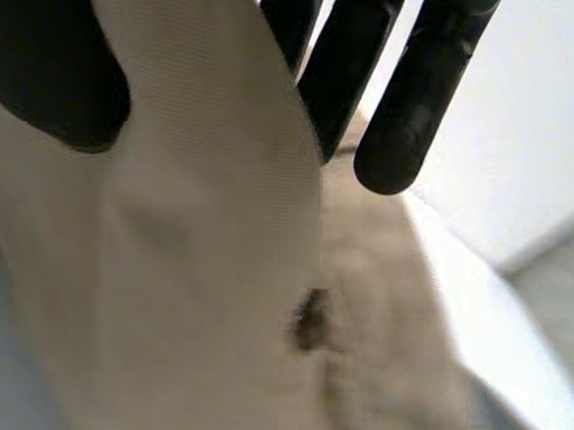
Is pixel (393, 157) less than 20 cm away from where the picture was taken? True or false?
true
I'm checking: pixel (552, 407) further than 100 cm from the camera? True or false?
false
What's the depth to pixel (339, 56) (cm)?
approximately 12.7 cm
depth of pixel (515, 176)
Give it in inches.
approximately 27.4 in
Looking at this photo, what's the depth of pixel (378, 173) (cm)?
approximately 12.4 cm
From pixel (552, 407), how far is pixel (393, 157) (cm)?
approximately 52.3 cm
